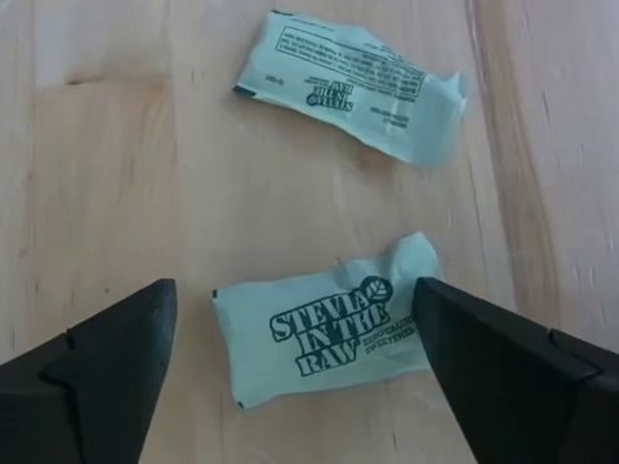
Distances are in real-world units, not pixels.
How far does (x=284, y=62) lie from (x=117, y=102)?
51mm

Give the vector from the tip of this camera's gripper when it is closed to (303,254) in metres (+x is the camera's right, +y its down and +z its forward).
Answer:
(-0.001, -0.012, 0.005)

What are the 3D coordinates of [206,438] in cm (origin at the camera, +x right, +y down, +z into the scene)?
(-2.7, 5.5, 10.9)

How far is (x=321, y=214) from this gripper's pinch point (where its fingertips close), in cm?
2.4

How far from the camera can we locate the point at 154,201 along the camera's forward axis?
11.6cm

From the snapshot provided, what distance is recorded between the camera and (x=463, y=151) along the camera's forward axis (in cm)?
12.0

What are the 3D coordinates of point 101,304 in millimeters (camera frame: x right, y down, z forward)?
(-58, 20, 112)

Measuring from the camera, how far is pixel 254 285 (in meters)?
0.11

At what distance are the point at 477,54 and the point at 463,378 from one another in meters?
0.09

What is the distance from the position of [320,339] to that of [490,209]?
57 mm

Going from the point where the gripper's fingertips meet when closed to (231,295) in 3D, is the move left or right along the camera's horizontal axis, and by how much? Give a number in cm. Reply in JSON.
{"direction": "left", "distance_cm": 2.0}

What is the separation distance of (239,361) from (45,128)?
9.0 centimetres

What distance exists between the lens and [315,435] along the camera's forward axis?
0.359ft

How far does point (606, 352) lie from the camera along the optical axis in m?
0.07

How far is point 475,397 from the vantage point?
88mm

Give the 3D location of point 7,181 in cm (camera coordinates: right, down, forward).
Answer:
(-9.1, -1.5, 11.7)

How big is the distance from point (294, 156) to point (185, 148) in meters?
0.03

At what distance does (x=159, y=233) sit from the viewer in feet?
0.38

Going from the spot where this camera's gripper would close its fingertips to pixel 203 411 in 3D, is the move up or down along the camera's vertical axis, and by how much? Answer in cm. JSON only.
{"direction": "down", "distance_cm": 3.0}

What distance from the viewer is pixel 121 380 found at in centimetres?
7.0

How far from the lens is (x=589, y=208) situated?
0.12m

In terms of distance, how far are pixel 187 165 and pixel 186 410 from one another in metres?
0.07
